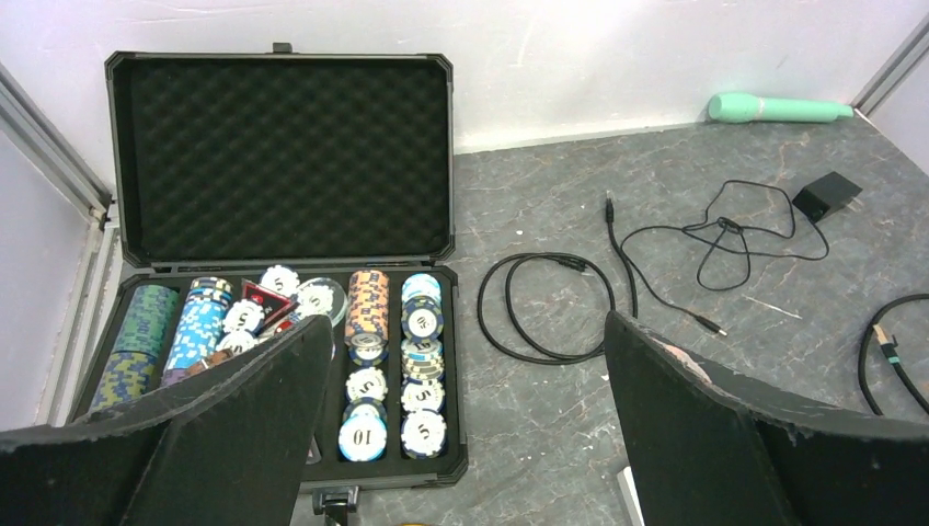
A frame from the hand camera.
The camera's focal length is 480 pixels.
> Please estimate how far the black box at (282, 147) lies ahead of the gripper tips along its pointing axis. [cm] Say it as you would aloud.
thirty-two centimetres
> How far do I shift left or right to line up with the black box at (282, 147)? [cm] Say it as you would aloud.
nineteen centimetres left
